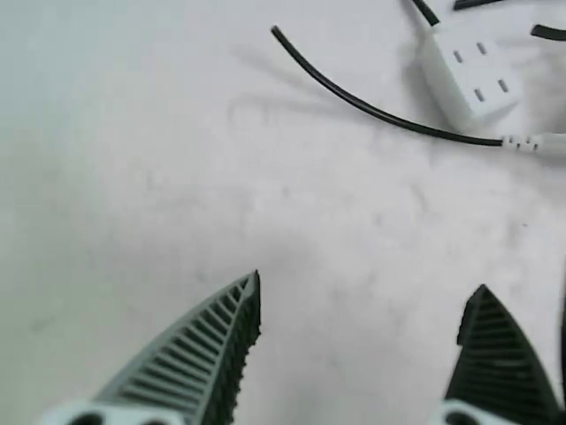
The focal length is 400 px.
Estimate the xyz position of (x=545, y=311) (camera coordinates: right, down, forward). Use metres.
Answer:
(0.122, 0.046, 0.186)

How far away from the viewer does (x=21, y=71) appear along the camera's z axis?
221 millimetres

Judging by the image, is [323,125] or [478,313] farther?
[323,125]

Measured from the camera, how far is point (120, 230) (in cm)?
20.1

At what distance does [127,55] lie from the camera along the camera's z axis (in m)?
0.220

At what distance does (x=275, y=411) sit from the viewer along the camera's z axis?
0.595ft

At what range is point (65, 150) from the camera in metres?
0.210

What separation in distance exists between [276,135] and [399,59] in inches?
3.03

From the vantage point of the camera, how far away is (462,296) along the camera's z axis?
18.8cm

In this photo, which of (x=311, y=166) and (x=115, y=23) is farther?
(x=115, y=23)

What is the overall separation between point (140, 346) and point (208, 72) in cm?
14.4

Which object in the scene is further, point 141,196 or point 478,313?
point 141,196

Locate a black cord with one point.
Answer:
[370, 109]

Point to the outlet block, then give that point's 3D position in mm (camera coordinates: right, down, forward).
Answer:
(469,74), at (87, -64, 187)

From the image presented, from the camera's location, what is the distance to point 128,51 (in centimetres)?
22.0

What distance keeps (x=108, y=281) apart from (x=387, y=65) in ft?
0.591

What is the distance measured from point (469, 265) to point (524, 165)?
0.058 metres

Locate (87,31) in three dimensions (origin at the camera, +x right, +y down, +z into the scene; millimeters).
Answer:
(-110, -101, 224)

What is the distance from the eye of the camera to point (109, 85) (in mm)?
217
